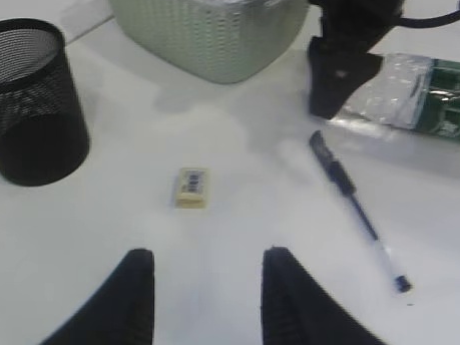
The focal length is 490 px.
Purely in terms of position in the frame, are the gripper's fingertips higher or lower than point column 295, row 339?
Higher

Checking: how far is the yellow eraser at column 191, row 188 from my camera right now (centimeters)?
38.0 cm

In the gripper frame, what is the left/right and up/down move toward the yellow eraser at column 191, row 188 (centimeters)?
Left 1.0 cm, down 8.9 cm

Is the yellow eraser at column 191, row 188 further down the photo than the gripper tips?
No

